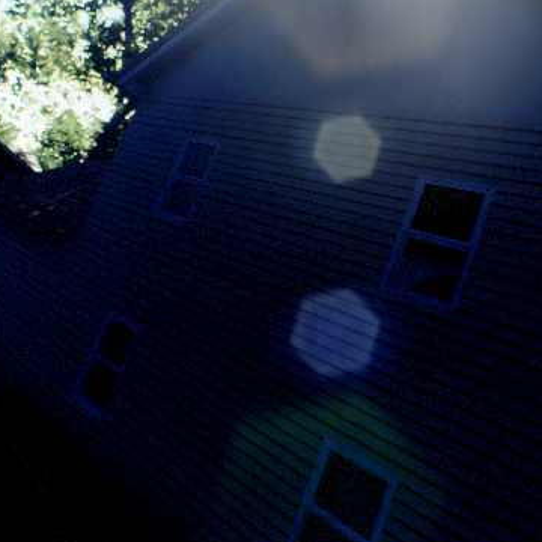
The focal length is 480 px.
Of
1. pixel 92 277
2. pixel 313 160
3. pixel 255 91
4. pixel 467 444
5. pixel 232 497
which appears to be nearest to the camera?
pixel 467 444

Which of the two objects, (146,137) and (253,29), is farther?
(146,137)

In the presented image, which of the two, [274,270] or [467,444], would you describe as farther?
[274,270]

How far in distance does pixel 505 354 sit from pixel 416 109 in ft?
11.5

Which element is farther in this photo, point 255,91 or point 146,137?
point 146,137

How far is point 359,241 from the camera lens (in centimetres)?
643

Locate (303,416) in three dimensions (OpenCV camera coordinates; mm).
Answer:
(453, 1819, 6312)

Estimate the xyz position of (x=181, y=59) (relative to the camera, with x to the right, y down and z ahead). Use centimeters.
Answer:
(-184, -448, 1016)

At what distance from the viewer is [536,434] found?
461 centimetres

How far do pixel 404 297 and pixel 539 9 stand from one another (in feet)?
13.7

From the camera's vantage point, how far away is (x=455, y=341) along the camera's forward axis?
5320mm

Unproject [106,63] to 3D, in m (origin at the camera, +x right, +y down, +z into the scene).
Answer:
(-9.73, -12.56, 29.75)

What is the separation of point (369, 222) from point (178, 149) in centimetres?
464

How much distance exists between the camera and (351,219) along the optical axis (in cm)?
660

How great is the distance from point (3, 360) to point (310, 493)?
774cm

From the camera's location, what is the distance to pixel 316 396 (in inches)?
246

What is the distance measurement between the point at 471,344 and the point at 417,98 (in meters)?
3.48

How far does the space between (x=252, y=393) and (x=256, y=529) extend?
1595mm

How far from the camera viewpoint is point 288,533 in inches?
238

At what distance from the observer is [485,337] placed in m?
5.12

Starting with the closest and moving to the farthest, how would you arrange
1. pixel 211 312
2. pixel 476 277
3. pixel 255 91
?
1. pixel 476 277
2. pixel 211 312
3. pixel 255 91

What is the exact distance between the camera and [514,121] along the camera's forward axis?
215 inches

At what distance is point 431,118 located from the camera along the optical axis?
620 cm
